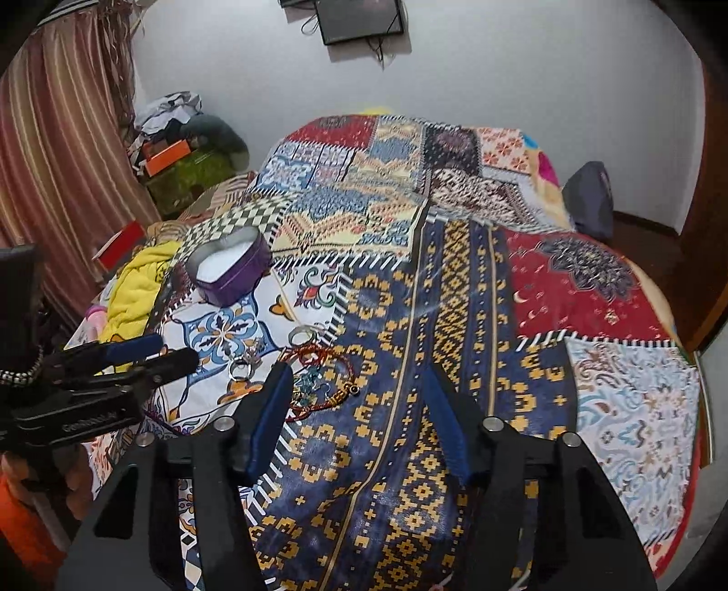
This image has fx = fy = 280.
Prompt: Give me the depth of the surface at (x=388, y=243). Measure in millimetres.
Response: 265 millimetres

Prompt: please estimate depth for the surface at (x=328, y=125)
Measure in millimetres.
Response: 683 millimetres

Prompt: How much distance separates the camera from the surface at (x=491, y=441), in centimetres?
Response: 6.6 centimetres

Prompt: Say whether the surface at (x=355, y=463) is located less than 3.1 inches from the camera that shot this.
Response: Nope

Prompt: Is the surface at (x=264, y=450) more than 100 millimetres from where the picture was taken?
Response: Nope

